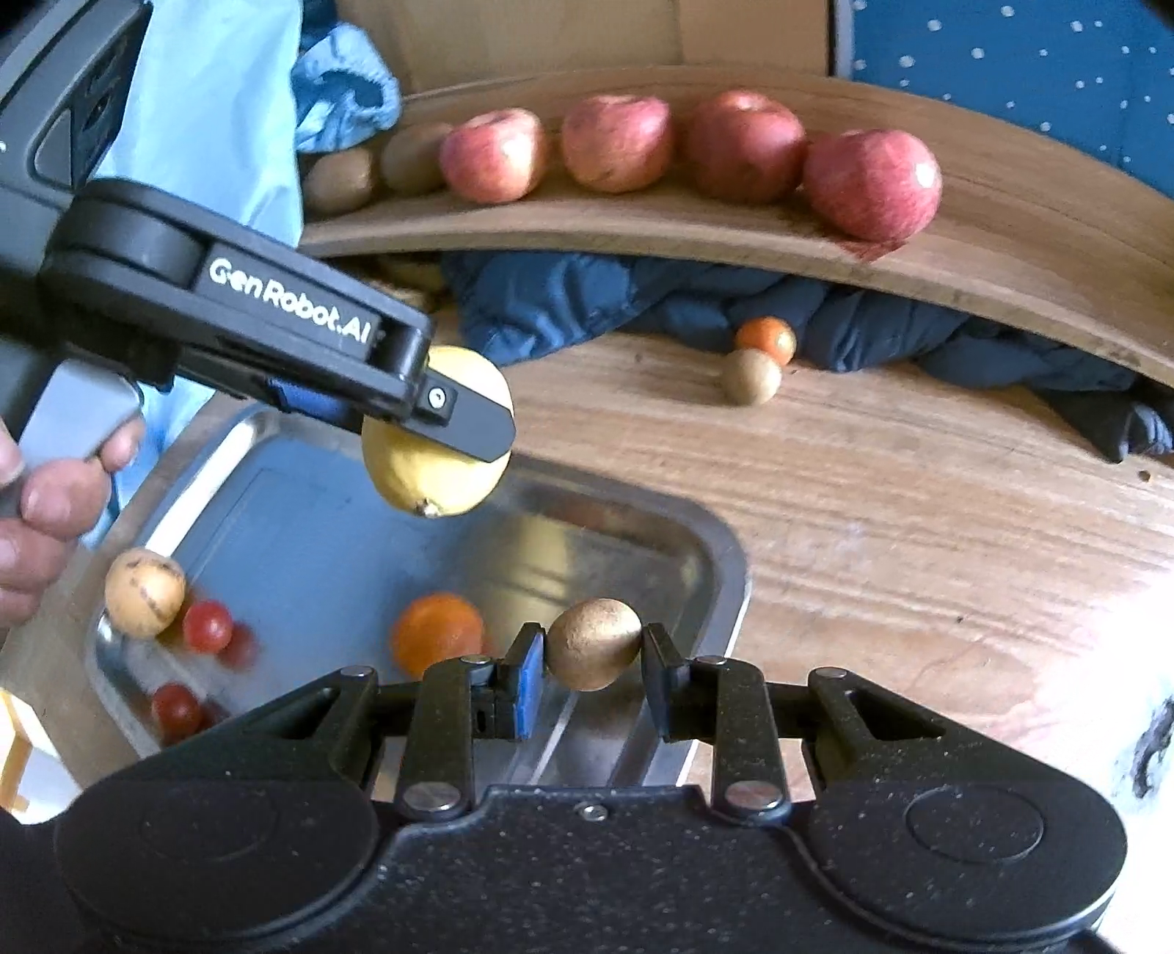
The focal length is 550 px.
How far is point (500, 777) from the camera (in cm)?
16.8
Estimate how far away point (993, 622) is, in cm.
17.3
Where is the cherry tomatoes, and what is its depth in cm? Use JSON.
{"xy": [208, 626], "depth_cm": 19.5}
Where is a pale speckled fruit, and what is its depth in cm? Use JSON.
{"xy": [144, 593], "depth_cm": 19.4}
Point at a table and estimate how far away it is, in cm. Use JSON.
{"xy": [918, 529], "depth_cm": 20.4}
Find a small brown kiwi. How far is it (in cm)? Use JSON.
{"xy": [595, 644], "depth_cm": 13.6}
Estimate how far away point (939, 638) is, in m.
0.174
